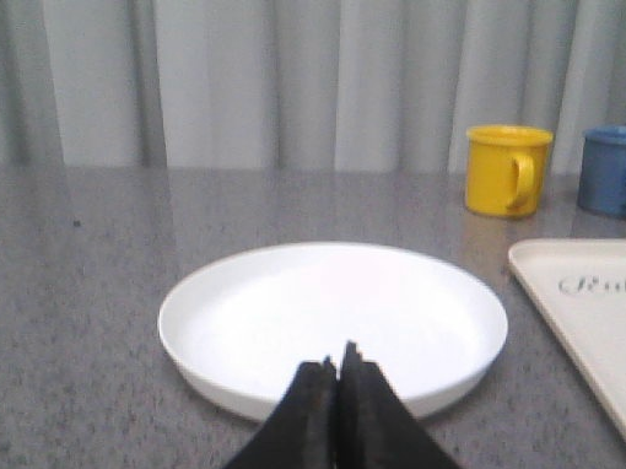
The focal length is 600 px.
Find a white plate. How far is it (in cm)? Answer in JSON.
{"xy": [259, 312], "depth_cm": 36.3}
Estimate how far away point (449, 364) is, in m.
0.308
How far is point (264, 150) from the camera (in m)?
0.716
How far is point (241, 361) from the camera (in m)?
0.310
